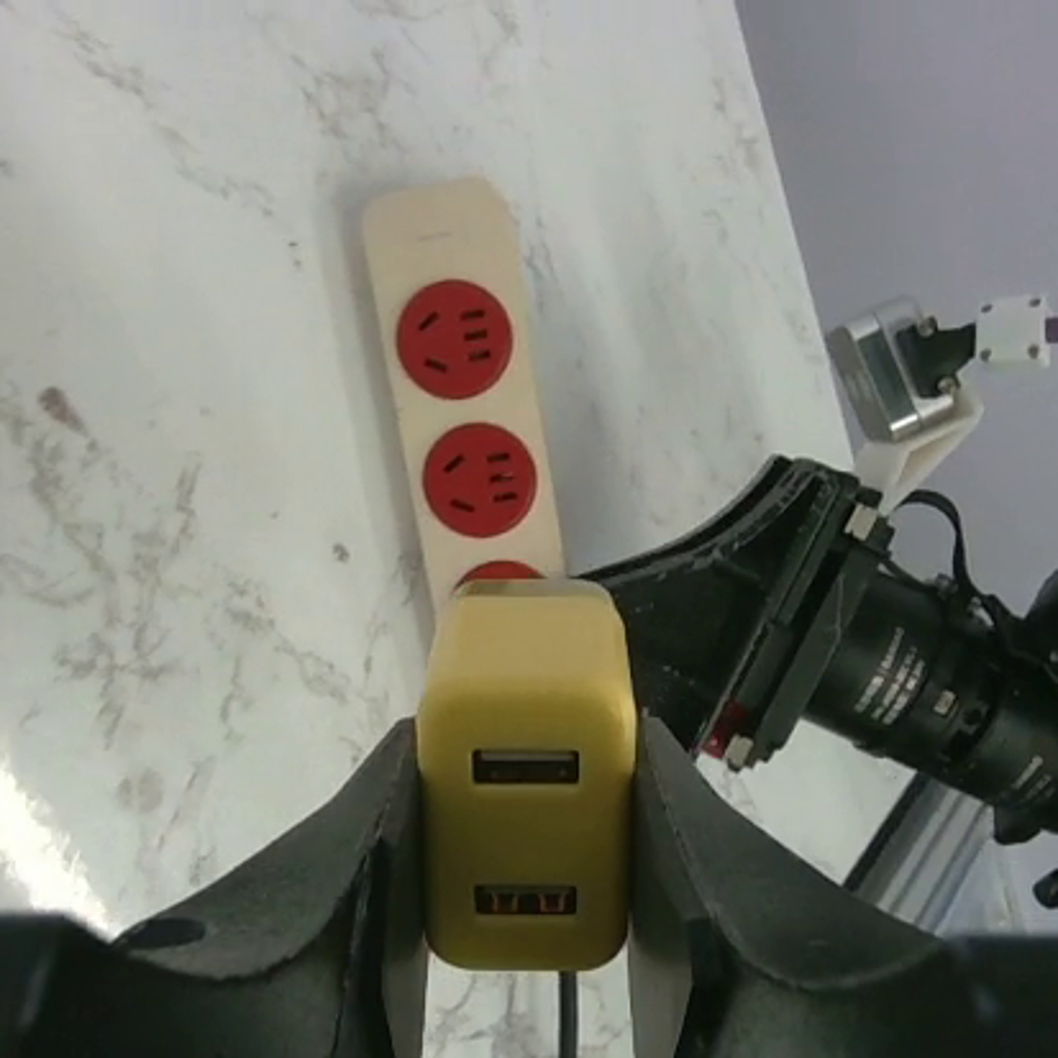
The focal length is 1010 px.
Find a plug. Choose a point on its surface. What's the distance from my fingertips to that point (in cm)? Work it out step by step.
Where the fingertips would meet: at (531, 744), depth ≈ 14.9 cm
Plug: at (523, 808), depth ≈ 12.0 cm
Ahead = object depth − fingertip depth = 12.0 − 14.9 = -2.9 cm
Right of the fingertips ≈ -0.1 cm
Down from the fingertips ≈ 0.4 cm
Total distance = √(ahead² + right² + down²) = √((-2.9)² + (-0.1)² + 0.4²) = 2.9 cm
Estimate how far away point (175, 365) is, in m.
0.289
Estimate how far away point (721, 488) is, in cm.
48.5
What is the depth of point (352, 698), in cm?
33.2
